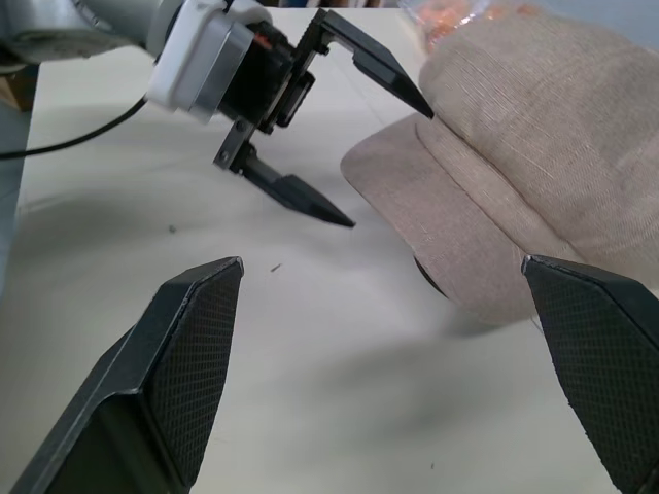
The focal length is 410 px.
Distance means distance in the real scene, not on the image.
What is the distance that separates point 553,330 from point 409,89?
0.476ft

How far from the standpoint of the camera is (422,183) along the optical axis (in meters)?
0.232

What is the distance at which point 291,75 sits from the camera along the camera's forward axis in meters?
0.202

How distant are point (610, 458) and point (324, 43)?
20.5 centimetres

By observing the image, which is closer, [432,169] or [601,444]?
[601,444]

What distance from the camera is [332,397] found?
0.827ft

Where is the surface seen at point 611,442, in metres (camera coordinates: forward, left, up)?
(0.071, -0.050, -0.034)

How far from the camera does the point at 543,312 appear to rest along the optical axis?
0.094 m

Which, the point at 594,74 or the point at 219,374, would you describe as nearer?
the point at 219,374

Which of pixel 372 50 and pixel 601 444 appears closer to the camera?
pixel 601 444

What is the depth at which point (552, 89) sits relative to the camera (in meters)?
0.184

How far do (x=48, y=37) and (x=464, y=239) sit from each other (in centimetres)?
24.8

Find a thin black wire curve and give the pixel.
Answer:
(429, 280)

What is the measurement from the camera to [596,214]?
0.591 ft

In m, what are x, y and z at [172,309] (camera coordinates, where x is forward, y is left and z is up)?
(0.069, 0.026, -0.011)

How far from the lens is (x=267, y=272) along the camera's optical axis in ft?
0.987

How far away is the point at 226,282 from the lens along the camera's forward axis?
0.088 meters
